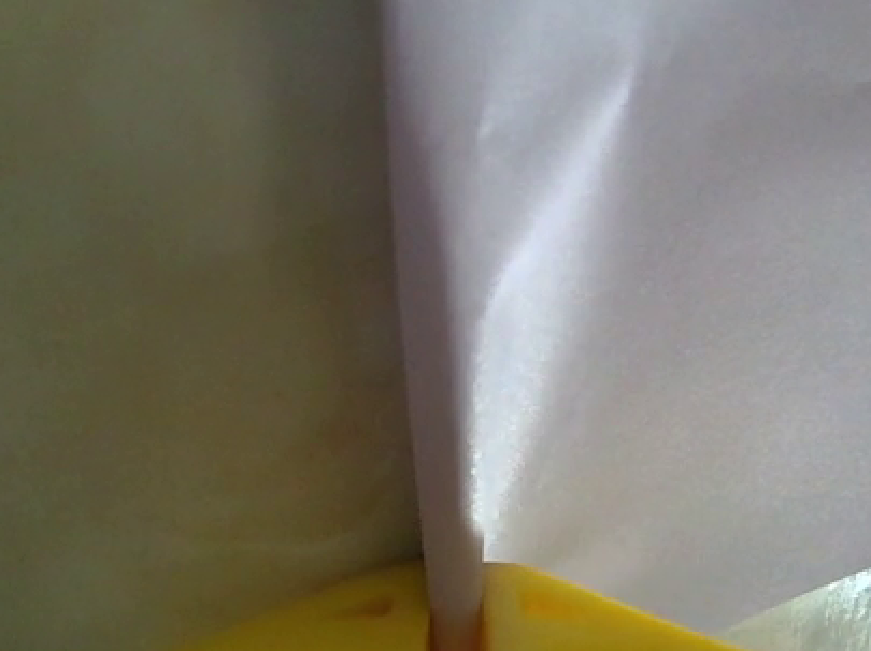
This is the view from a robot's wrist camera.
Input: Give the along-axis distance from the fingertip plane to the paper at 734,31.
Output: 0.6in
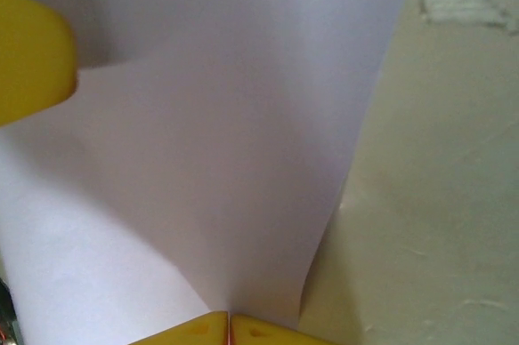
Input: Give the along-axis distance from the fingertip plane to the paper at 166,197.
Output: 0.4in
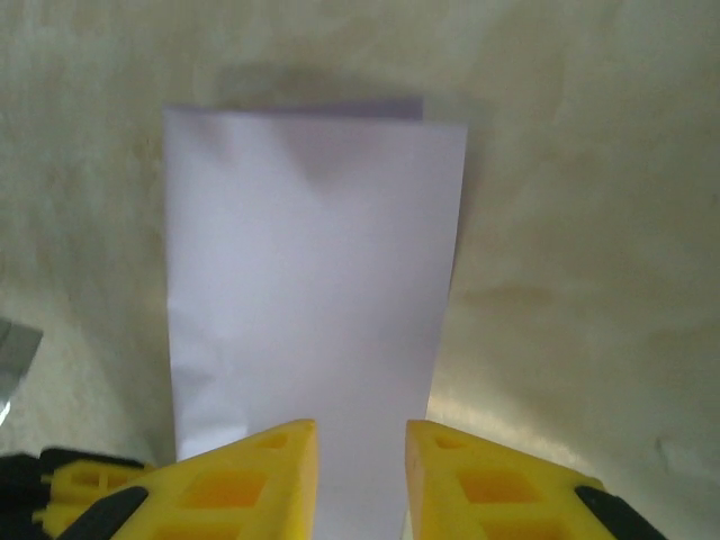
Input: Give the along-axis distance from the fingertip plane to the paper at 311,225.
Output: 2.3in
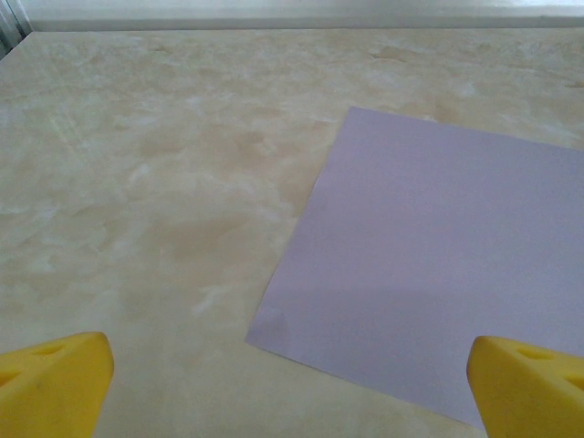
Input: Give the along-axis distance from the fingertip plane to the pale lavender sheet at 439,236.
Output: 4.1in
